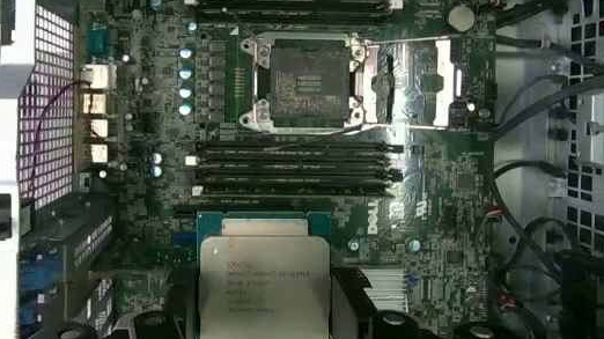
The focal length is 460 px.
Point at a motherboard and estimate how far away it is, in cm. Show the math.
Location: (263, 91)
Edges: (87, 139), (484, 152)
Apparent size = √((484 - 87)² + (152 - 139)²) = 397 px
Physical size ≈ 29.8 cm
Depth = focal length · physical size / apparent size = 460 · 29.8 / 397 = 34.5 cm
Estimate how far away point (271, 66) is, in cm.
34.3
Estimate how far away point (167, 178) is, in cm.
34.4
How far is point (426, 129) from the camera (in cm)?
34.6
